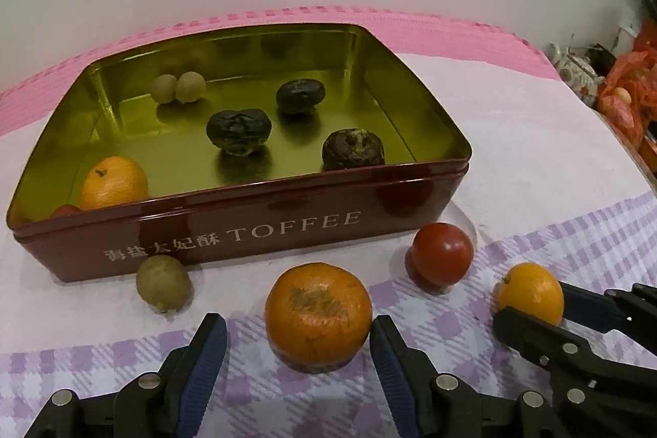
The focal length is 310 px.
the orange @ column 319, row 308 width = 4.0 centimetres
estimated depth of the tray = 11.8 centimetres
the orange @ column 319, row 308 distance from lens = 10.9 centimetres
